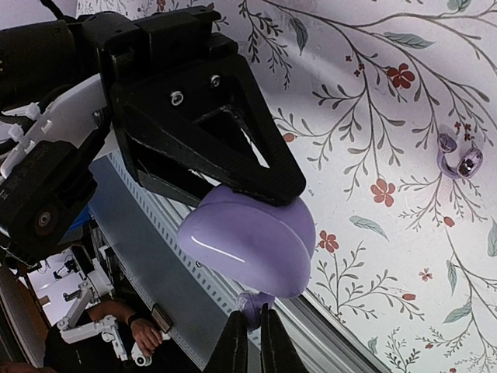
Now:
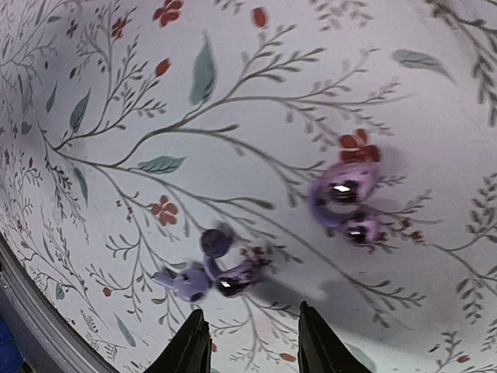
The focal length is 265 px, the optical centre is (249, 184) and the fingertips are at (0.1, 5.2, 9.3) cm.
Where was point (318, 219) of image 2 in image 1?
out of view
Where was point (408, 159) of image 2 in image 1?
out of view
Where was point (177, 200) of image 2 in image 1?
[417, 70]
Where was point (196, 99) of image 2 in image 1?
[453, 6]
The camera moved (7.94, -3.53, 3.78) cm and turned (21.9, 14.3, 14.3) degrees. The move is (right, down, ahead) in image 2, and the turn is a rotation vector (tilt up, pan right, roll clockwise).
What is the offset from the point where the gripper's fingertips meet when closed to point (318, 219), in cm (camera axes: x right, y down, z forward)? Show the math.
In image 1: out of view, so can't triangulate
Depth: about 9.2 cm
Right of the camera = (x - centre x) * depth / focal length = (318 - 249) * 9.2 / 265 = 2.4 cm
Down from the camera = (y - centre y) * depth / focal length = (219 - 184) * 9.2 / 265 = 1.2 cm
From the fingertips = (right, down, depth) - fingertips = (2.4, 1.2, 9.2) - (0.1, 5.2, 9.3) = (2.3, -4.0, -0.1) cm
Would the fingertips close on that exact spot? no
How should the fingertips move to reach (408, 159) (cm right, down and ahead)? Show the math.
In image 1: out of view, so can't triangulate
Depth: about 7.8 cm
Right of the camera: about 5.4 cm
Down from the camera: about -0.8 cm
From the fingertips = (right, down, depth) - fingertips = (5.4, -0.8, 7.8) - (0.1, 5.2, 9.3) = (5.3, -6.0, -1.5) cm
Would the fingertips close on that exact spot? no
